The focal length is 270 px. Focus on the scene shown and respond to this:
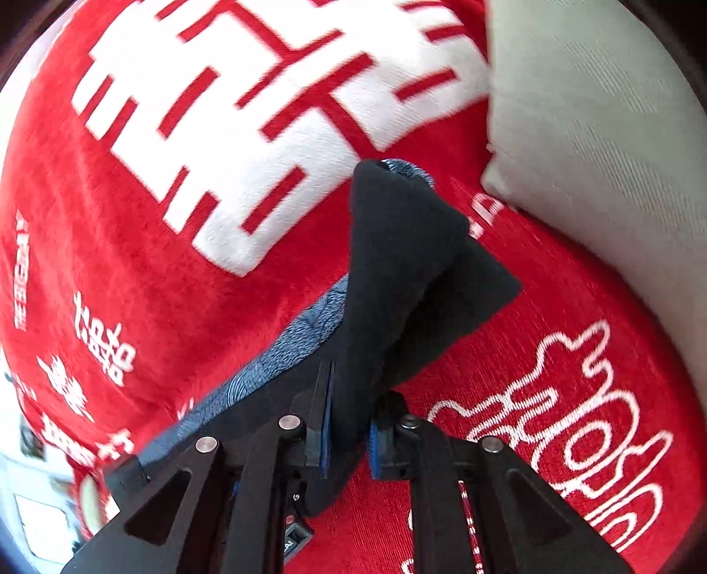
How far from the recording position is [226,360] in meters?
0.34

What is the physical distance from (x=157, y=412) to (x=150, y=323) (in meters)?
0.29

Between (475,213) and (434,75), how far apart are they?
13.2cm

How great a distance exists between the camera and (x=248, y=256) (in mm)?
252

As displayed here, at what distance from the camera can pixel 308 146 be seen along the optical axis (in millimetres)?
200

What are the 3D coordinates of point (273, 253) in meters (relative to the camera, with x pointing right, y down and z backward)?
(-0.073, -0.046, -0.258)

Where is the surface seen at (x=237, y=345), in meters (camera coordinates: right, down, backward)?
(-0.143, 0.058, -0.330)

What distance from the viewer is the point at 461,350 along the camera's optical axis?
0.19 m

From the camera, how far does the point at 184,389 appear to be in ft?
1.27

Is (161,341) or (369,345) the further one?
(161,341)

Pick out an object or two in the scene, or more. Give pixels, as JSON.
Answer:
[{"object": "dark pants", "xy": [398, 265]}]

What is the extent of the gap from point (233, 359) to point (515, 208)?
1.179 ft

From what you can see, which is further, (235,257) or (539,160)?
(235,257)

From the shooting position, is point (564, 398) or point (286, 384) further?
point (286, 384)

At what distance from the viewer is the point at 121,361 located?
30.9cm

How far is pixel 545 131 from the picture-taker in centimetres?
11.6

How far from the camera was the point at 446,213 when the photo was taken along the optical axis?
0.06m

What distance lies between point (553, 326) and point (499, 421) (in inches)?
2.95
